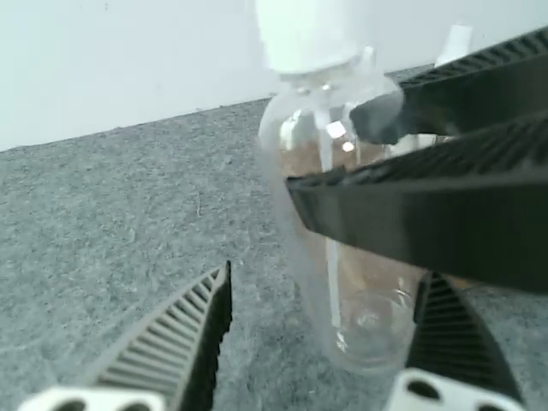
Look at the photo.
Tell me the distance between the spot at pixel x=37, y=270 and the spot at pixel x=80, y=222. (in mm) Around 46 millimetres
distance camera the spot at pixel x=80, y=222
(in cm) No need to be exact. Around 30 centimetres
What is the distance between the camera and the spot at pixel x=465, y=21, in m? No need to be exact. Around 0.48 metres
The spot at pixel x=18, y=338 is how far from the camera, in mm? Around 239 millimetres
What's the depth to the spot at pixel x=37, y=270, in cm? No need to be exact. Around 27 centimetres
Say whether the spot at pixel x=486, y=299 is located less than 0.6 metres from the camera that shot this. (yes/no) Yes
